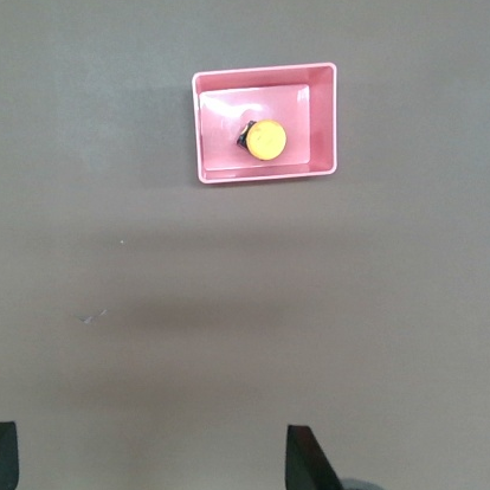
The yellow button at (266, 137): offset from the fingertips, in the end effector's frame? Right by 94 millimetres, up by 157 millimetres, forward by 310 millimetres
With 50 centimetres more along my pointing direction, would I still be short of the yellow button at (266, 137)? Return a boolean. False
